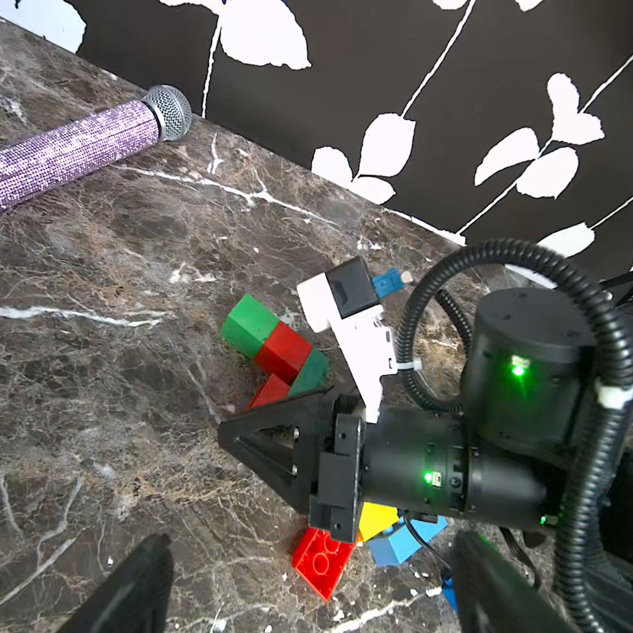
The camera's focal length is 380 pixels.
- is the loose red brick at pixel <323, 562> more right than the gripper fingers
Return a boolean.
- true
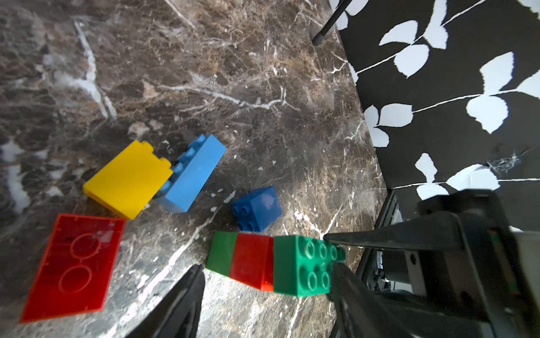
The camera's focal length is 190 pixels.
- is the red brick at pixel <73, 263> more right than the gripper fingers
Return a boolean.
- false
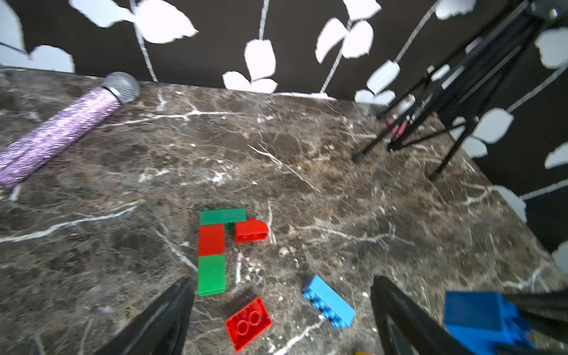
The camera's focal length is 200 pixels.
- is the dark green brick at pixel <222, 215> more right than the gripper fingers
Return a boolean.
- false
